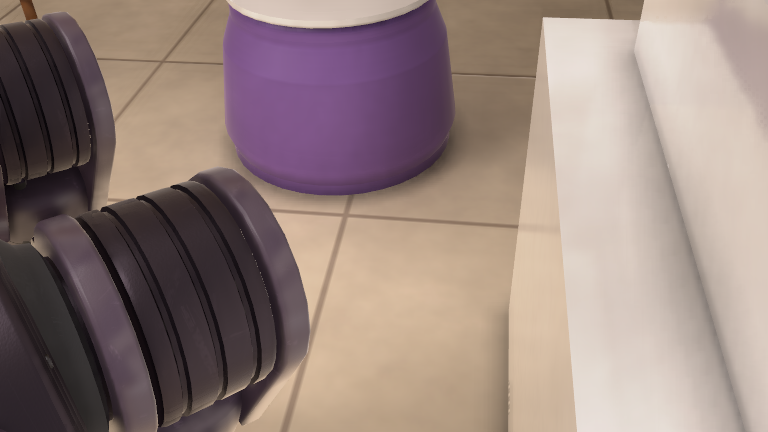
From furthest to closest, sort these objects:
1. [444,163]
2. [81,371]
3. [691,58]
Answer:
[444,163], [691,58], [81,371]

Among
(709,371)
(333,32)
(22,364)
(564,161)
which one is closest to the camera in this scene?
(22,364)

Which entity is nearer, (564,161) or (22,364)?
(22,364)

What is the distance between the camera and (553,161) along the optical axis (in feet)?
1.776

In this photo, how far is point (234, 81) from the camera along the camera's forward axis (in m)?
1.176

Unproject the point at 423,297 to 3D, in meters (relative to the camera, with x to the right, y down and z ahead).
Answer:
(0.055, 0.114, 1.016)

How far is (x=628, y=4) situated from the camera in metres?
1.793

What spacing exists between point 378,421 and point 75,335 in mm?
642

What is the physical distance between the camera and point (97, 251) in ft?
0.879

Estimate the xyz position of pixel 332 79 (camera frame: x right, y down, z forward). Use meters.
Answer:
(-0.077, -0.204, 1.088)

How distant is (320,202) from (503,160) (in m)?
0.333

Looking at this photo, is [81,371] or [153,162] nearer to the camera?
[81,371]

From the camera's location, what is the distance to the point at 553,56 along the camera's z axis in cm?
66.4

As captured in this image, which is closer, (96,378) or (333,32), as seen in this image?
(96,378)

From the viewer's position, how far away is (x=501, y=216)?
1.153m

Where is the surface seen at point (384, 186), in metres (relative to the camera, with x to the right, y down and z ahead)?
(0.001, -0.049, 1.216)

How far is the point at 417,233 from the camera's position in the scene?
3.693 feet

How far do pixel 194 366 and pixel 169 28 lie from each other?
162.1 centimetres

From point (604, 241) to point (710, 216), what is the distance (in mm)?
65

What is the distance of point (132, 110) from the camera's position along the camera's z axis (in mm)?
1446

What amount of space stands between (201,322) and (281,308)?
0.109ft

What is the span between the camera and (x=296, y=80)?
1096 millimetres

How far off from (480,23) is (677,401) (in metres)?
1.473
